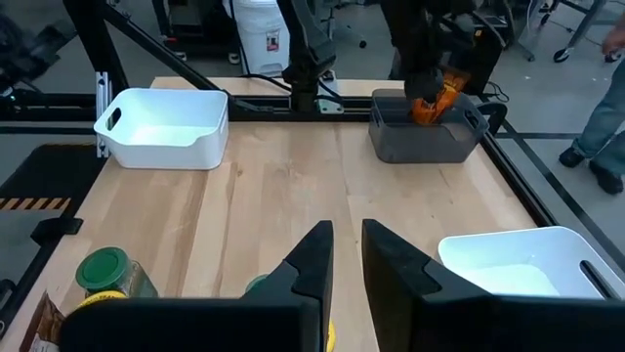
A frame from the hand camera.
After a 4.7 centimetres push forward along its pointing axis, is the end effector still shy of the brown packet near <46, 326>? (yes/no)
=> yes
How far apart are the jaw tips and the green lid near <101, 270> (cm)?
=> My estimate: 29.6 centimetres.
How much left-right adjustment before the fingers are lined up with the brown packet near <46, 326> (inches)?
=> About 9.6 inches to the left, I think.
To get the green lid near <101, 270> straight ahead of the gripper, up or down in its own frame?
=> It's down.
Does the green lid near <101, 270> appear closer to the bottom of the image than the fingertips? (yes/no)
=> Yes.
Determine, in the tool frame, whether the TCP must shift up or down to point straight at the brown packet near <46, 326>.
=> The gripper should go down.
